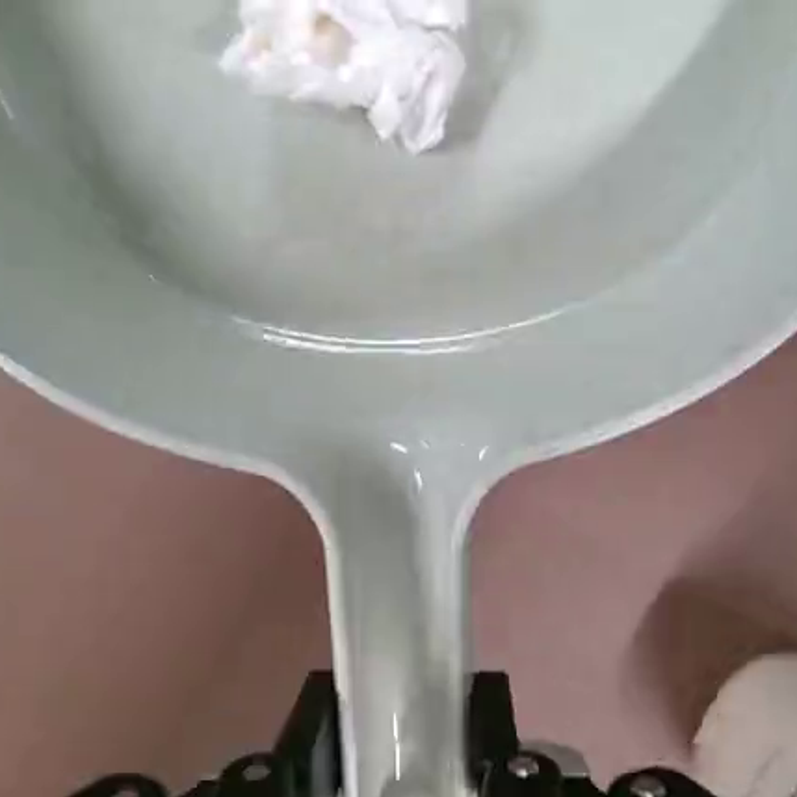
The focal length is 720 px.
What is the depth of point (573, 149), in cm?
18.1
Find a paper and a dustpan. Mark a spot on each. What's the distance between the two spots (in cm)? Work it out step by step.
Paper: pixel (348, 54), depth ≈ 17.8 cm
Dustpan: pixel (411, 244), depth ≈ 18.7 cm
Offset in the image plane ≈ 4.7 cm
Depth offset = 18.7 - 17.8 = 0.9 cm
Distance = √(offset in the image plane² + depth offset²) = √(4.7² + 0.9²) = 4.8 cm
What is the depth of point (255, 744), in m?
0.503
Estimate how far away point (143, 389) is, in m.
0.157
